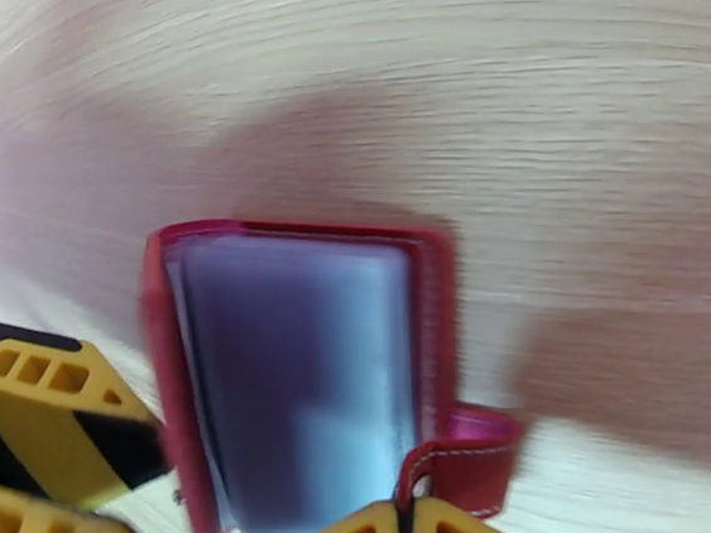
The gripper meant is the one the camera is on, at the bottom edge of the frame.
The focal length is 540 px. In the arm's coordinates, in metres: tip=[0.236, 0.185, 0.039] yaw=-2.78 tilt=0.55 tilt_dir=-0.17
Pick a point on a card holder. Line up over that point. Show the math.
Card holder: pixel (303, 340)
Spot straight below the gripper: (460, 466)
Error right in the picture ≈ -0.041 m
Error up in the picture ≈ 0.023 m
Picture right, in the arm's axes = (cos(yaw), sin(yaw)) = (cos(-2.78), sin(-2.78)) = (-0.935, -0.354)
Picture up, in the arm's axes = (-sin(yaw), cos(yaw)) = (0.354, -0.935)
Move = error right * picture right + error up * picture up = -0.041 * (-0.935, -0.354) + 0.023 * (0.354, -0.935) = (0.046, -0.007) m
Goal = tip + move = (0.236, 0.185) + (0.046, -0.007) = (0.282, 0.178) m
Length of the move = sqrt(0.046^2 + (-0.007)^2) = 0.047 m
Lined up already (within 0.02 m)? 0.047 >= 0.02, so no
